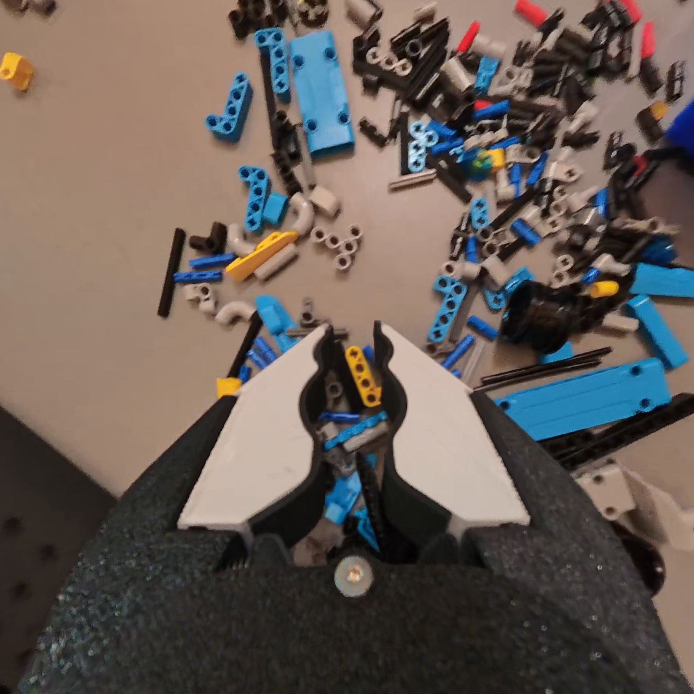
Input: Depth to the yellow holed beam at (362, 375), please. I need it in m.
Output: Around 0.166 metres.
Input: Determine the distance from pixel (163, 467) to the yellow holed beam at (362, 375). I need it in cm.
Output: Somewhere around 10.4 centimetres.
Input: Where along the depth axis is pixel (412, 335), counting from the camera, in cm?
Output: 17.3 centimetres from the camera.
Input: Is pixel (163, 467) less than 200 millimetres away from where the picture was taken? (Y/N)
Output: Y.
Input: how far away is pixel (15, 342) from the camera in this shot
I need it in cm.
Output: Pixel (15, 342) sits about 18.7 centimetres away.
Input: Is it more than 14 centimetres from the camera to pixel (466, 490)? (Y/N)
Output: N.
